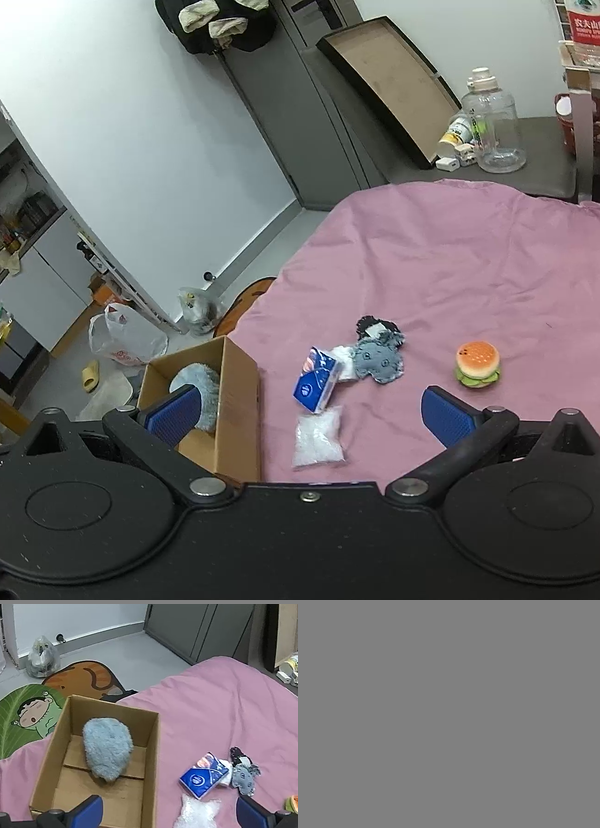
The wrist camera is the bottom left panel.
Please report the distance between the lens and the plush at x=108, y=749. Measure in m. roughly 0.371 metres
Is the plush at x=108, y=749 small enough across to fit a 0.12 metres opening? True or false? true
